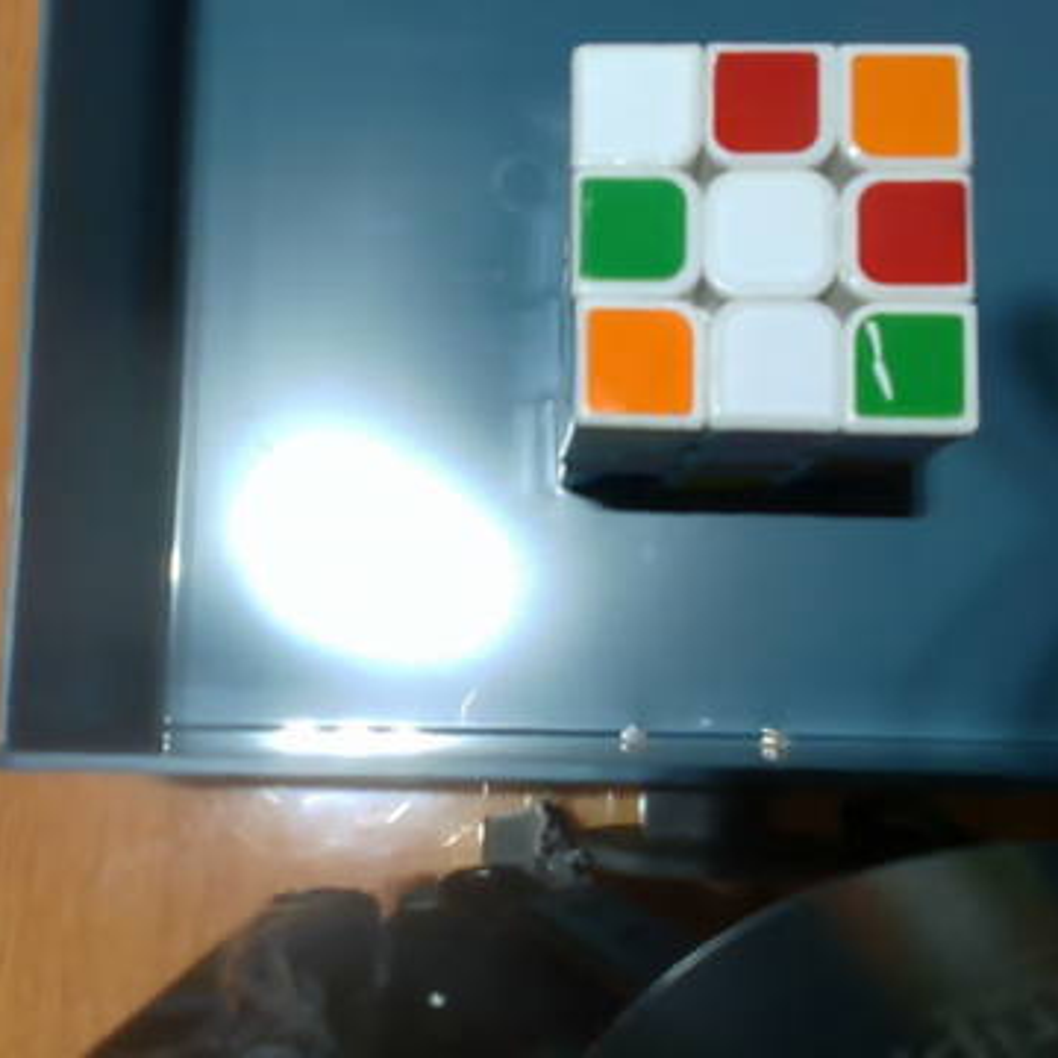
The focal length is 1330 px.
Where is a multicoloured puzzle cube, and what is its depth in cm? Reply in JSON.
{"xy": [771, 254], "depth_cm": 18.2}
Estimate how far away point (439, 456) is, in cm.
23.9
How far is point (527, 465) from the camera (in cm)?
23.8
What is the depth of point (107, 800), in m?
0.232
